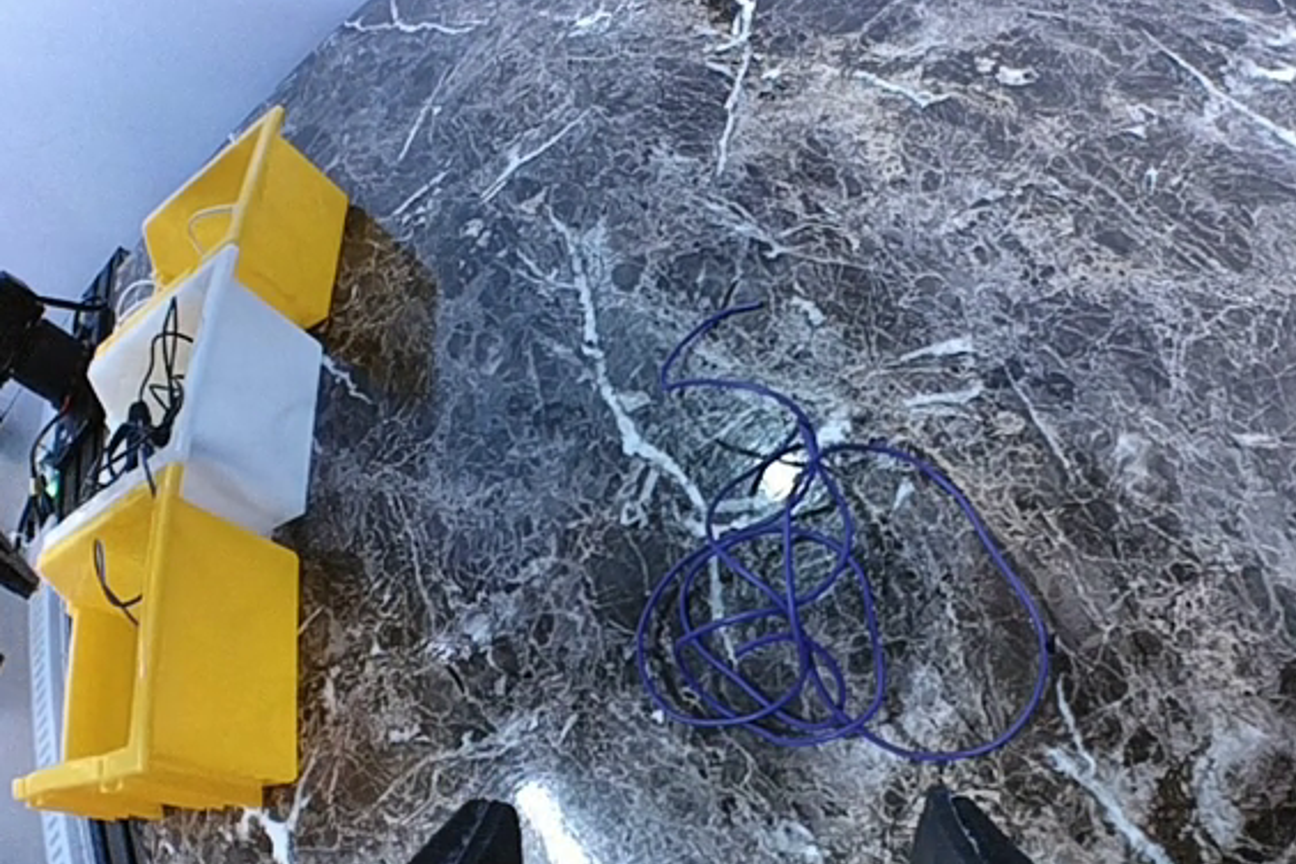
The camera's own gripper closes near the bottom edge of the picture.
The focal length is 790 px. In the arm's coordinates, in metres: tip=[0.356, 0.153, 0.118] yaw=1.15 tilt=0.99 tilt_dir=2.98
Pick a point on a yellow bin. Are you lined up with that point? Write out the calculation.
Yellow bin: at (258, 198)
Spot straight below the gripper: (874, 832)
Gap right in the image: about -0.270 m
Gap up in the image: about 0.279 m
Image right, in the arm's axes = (cos(yaw), sin(yaw)) = (cos(1.15), sin(1.15)) = (0.408, 0.913)
Image up, in the arm's axes = (-sin(yaw), cos(yaw)) = (-0.913, 0.408)
Move = gap right * image right + gap up * image up = -0.270 * (0.408, 0.913) + 0.279 * (-0.913, 0.408) = (-0.365, -0.133) m
Target = tip + move = (0.356, 0.153) + (-0.365, -0.133) = (-0.009, 0.020) m
Distance to move = sqrt((-0.365)^2 + (-0.133)^2) = 0.388 m
Lined up (within 0.02 m)? 0.388 >= 0.02, so no
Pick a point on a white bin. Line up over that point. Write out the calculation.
White bin: at (253, 368)
Spot straight below the gripper: (874, 832)
Gap right in the image: about -0.251 m
Gap up in the image: about 0.182 m
Image right, in the arm's axes = (cos(yaw), sin(yaw)) = (cos(1.15), sin(1.15)) = (0.408, 0.913)
Image up, in the arm's axes = (-sin(yaw), cos(yaw)) = (-0.913, 0.408)
Move = gap right * image right + gap up * image up = -0.251 * (0.408, 0.913) + 0.182 * (-0.913, 0.408) = (-0.269, -0.155) m
Target = tip + move = (0.356, 0.153) + (-0.269, -0.155) = (0.087, -0.002) m
Distance to move = sqrt((-0.269)^2 + (-0.155)^2) = 0.310 m
Lined up already (within 0.02 m)? 0.310 >= 0.02, so no
